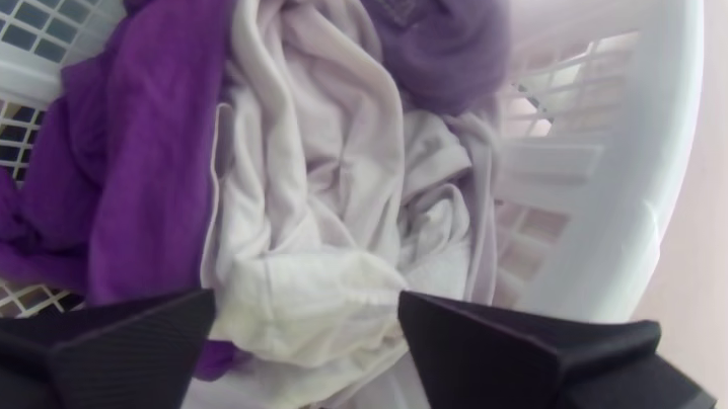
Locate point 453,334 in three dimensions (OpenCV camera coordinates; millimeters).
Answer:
(24, 32, 82)

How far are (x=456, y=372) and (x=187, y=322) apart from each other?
0.230 feet

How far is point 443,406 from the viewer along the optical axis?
0.081 m

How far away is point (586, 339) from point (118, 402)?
0.089 meters

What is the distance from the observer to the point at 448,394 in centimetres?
8.1

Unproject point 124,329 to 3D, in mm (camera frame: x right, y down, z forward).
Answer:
(-44, 24, 51)

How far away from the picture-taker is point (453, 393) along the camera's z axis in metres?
0.079

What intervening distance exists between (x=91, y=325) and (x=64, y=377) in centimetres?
1.4

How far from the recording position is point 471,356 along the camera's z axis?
7.3 cm

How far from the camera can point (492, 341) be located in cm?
6.6

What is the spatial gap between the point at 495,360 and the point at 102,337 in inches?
2.98

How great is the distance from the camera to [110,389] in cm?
4.5

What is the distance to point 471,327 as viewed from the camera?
7.4 cm

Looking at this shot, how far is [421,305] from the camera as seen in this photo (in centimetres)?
9.9

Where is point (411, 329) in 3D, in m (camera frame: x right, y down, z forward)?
(0.016, 0.039, 0.104)

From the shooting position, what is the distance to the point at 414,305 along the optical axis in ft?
0.337
